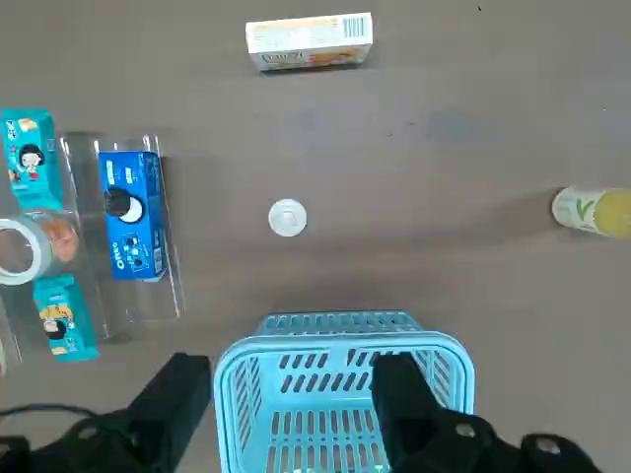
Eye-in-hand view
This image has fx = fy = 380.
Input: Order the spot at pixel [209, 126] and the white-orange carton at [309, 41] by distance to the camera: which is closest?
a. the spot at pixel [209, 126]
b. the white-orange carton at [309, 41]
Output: b
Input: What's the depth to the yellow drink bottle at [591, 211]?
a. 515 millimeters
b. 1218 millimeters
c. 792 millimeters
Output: a
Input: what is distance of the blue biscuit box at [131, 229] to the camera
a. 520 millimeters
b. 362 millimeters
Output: a
